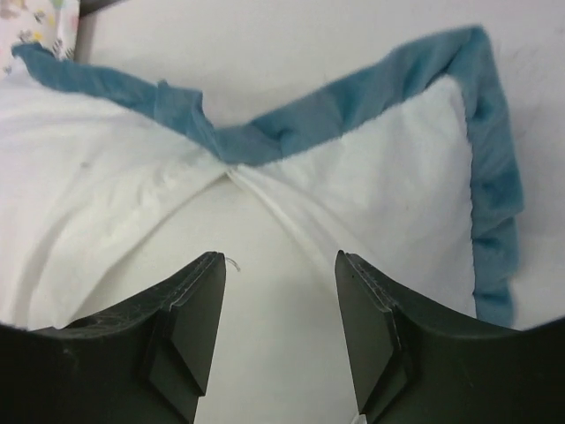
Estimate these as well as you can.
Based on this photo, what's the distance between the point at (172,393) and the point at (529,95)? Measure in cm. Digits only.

37.1

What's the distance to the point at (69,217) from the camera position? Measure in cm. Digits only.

28.1

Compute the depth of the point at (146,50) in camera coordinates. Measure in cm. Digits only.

54.0

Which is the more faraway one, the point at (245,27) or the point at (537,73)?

point at (245,27)

